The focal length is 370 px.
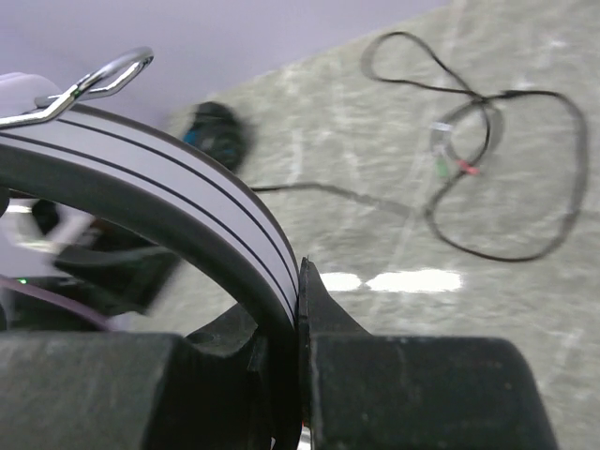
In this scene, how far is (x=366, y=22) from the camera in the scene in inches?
26.76

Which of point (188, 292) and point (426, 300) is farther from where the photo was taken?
point (188, 292)

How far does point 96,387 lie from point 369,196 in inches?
23.23

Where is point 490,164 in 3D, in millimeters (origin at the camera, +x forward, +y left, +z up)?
(512, -257, 82)

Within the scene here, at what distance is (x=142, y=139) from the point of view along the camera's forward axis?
0.264 feet

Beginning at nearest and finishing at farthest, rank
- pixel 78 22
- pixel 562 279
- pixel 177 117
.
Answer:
pixel 562 279, pixel 78 22, pixel 177 117

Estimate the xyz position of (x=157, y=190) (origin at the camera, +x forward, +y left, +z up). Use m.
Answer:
(0.072, 0.029, 0.006)

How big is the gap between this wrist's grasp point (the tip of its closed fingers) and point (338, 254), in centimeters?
46.6

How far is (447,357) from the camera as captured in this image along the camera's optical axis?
0.105ft

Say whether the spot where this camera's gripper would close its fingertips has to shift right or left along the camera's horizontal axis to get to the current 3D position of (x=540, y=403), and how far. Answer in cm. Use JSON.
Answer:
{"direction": "right", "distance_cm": 2.5}

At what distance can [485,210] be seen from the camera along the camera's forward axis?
50.0 centimetres

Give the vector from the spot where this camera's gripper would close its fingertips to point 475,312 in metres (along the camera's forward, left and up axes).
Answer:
(0.326, -0.224, -0.098)

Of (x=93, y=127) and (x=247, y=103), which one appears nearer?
(x=93, y=127)

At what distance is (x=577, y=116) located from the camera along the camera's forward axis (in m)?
0.47

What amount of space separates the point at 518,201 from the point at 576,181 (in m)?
0.07

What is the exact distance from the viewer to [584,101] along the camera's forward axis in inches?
18.37

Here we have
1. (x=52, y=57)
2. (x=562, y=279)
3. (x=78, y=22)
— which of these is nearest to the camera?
(x=562, y=279)

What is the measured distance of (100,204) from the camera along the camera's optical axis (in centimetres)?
6.7

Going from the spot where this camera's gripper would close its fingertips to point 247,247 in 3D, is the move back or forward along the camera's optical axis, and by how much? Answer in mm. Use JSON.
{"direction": "back", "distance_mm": 66}

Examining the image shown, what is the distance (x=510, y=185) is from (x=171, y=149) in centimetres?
50.9

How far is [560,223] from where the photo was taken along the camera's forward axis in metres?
0.45

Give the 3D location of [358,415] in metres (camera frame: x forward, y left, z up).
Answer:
(0.029, -0.004, -0.015)

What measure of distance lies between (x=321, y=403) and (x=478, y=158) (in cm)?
56.0

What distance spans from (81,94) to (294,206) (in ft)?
1.98

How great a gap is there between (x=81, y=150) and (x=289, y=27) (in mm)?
733

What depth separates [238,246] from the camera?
8.0 centimetres

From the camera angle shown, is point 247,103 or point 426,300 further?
point 247,103
